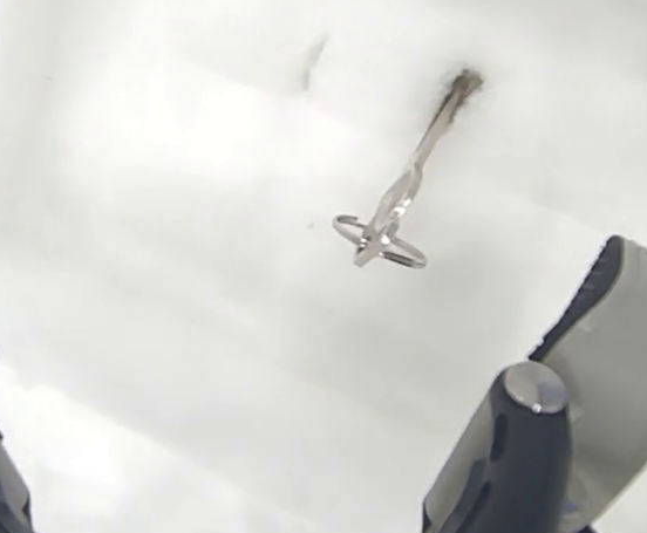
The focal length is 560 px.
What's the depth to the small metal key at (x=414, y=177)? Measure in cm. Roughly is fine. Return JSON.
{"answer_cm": 15}

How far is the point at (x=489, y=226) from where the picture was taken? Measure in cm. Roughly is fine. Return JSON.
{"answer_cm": 15}

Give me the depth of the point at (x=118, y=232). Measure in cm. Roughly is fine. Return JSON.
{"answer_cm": 17}

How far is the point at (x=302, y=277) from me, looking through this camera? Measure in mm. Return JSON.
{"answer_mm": 165}

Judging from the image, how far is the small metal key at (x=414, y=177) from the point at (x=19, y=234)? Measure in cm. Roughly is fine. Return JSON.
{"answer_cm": 14}

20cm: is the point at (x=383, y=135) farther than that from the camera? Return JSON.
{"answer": false}

